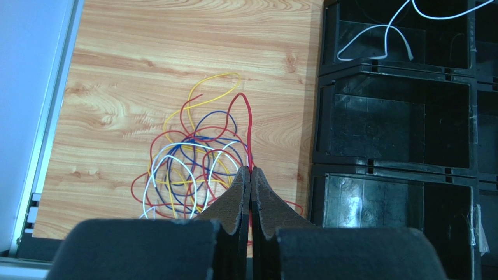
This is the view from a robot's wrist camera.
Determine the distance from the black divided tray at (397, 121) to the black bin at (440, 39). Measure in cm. 13.2 centimeters.
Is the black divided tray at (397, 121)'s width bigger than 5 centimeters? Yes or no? Yes.
